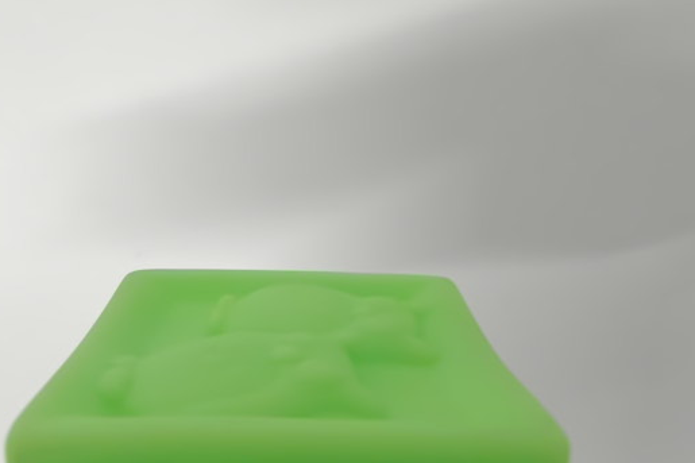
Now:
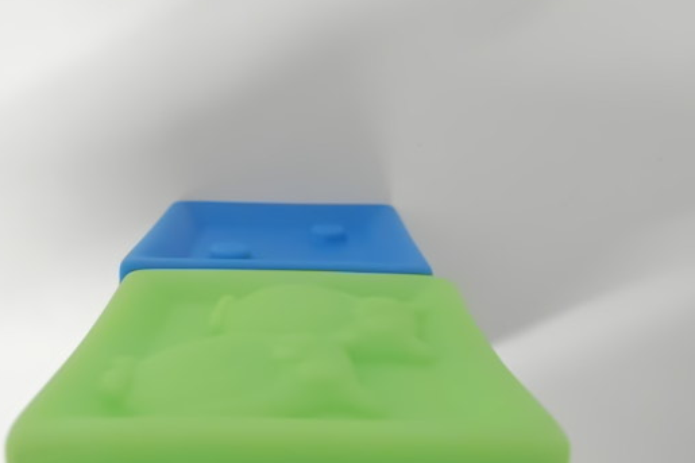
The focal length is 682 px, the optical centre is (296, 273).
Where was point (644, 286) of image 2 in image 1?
[52, 345]
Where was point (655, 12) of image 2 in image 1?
[44, 160]
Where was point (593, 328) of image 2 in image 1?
[17, 369]
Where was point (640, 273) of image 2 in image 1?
[48, 335]
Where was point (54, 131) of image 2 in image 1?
out of view
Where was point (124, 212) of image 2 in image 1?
out of view
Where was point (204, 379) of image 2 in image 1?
moved
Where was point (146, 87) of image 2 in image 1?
out of view
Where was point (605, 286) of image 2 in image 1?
[24, 340]
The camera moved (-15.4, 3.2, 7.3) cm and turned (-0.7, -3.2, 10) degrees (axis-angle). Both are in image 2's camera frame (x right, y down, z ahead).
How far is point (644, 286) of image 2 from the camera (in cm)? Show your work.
Match in image 1: (52, 345)
Lens distortion: small
Corrected for the turn = (52, 345) rotated by (0.7, 3.2, -10) degrees = (109, 373)
Shift in x = 109 - 644 = -535 px
Pixels from centre = 109 - 296 = -187 px
Depth = (focal length * move right - pixels from centre * move ahead) / shift = (682 * (-15.4) - (-187) * 7.3) / (-535) = (-10502.8 - (-1365.1)) / (-535) = -9137.7 / (-535) = 17.1 cm
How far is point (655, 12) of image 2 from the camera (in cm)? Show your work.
Match in image 1: (44, 160)
Lens distortion: small
Corrected for the turn = (44, 160) rotated by (0.7, 3.2, -10) degrees = (70, 195)
Shift in x = 70 - 655 = -585 px
Pixels from centre = 70 - 296 = -226 px
Depth = (focal length * move right - pixels from centre * move ahead) / shift = (682 * (-15.4) - (-226) * 7.3) / (-585) = (-10502.8 - (-1649.8)) / (-585) = -8853 / (-585) = 15.1 cm
